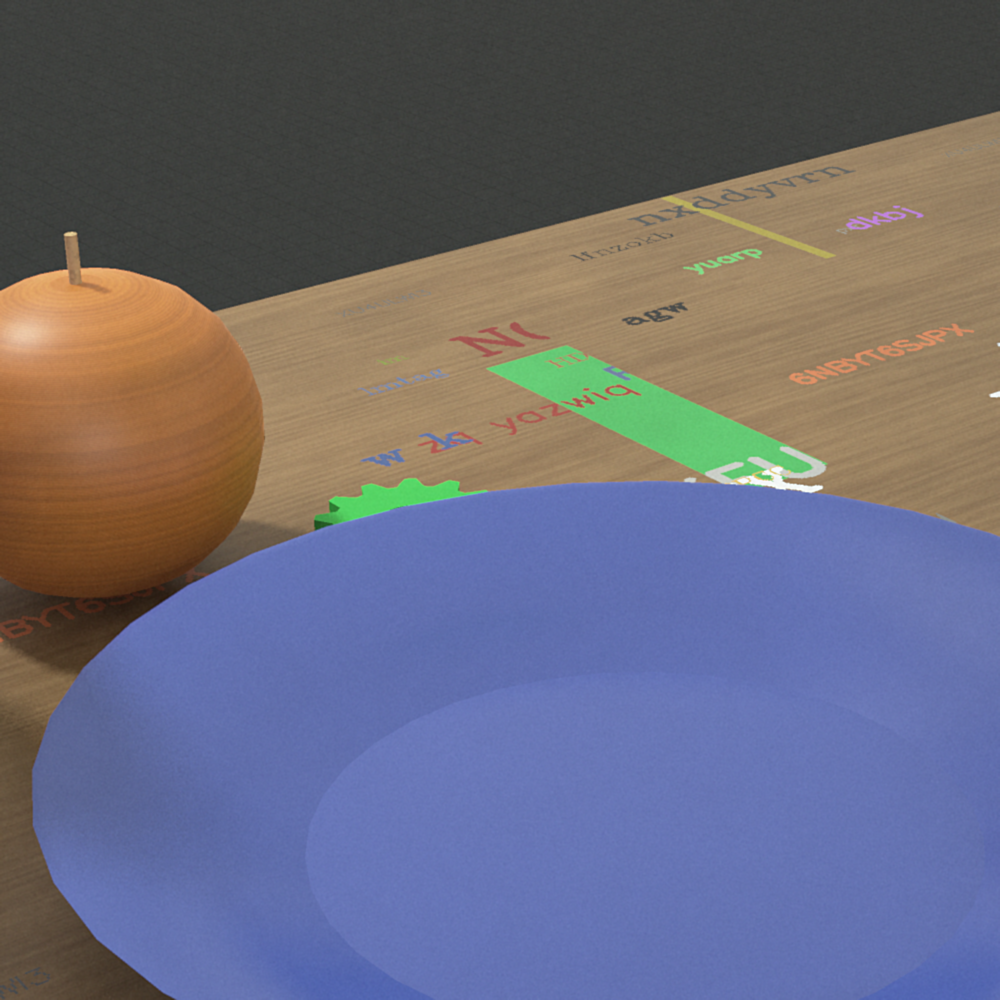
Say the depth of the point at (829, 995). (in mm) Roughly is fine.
368
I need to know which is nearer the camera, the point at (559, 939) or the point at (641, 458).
point at (559, 939)
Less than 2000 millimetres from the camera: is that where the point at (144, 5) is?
no
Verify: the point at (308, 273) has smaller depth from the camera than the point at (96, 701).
no
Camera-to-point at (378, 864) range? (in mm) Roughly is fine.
405
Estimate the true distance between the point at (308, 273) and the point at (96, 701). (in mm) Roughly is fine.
2176
